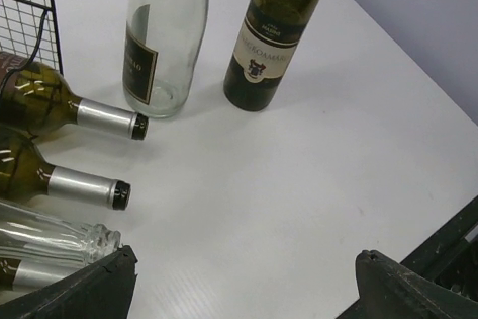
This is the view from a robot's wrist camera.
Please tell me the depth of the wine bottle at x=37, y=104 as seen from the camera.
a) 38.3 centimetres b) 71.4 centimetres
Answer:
a
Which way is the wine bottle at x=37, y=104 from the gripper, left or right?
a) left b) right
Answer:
a
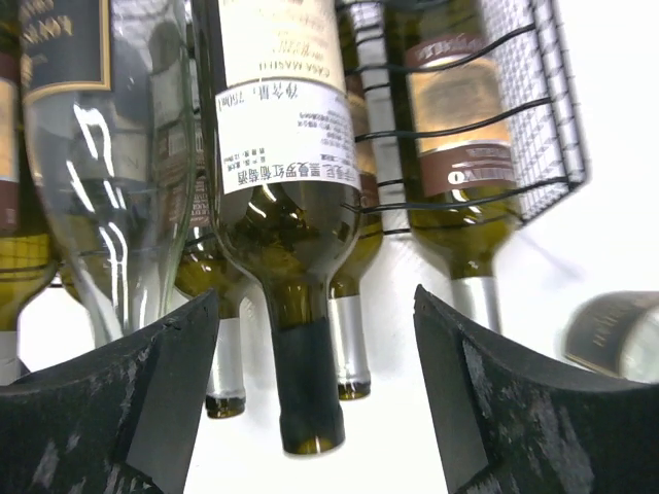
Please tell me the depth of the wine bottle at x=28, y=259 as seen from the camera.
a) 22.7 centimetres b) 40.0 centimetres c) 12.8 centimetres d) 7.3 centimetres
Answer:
a
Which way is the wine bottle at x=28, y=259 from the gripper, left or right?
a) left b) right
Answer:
a
